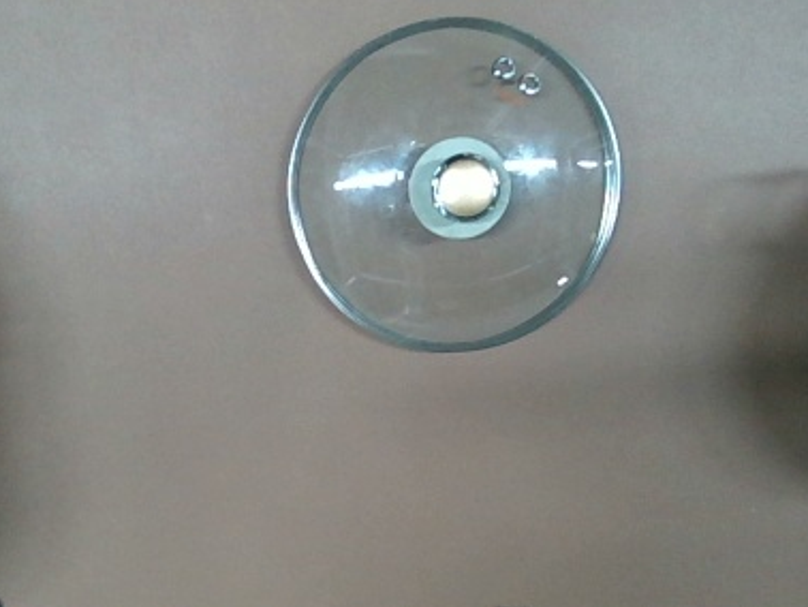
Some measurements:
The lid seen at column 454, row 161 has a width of 9.5 in.
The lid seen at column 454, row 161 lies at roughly 21.9 in from the camera.
